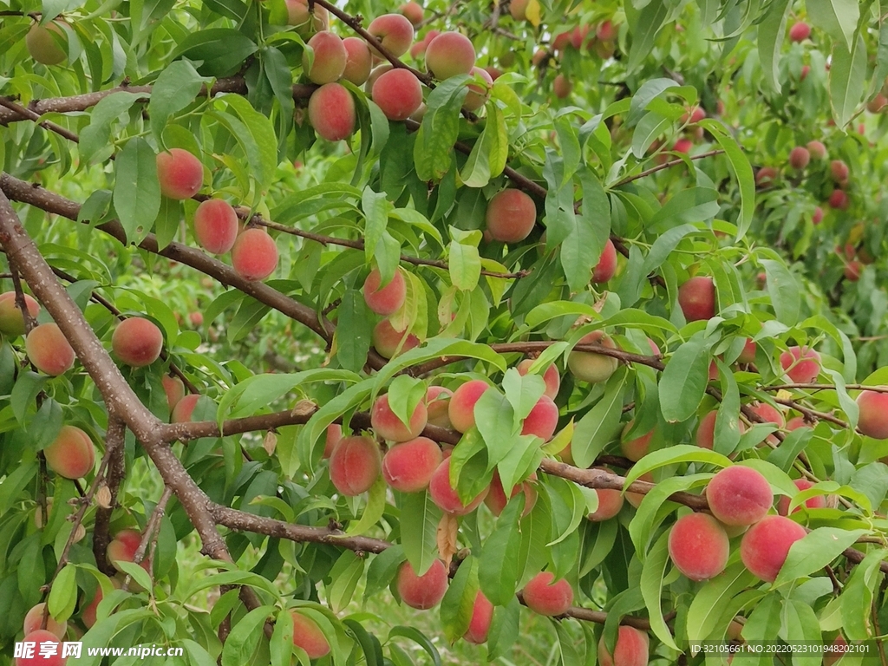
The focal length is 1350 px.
Edge to edge, the green leaf seen at (136, 188) spans 5 cm.
The longest measurement of the ripe blushed peach seen at (769, 545) is around 6 cm.
In real life, the green leaf seen at (136, 188) is about 11 cm long.
The estimated depth of the green leaf seen at (136, 188) from the camera is 139 cm.
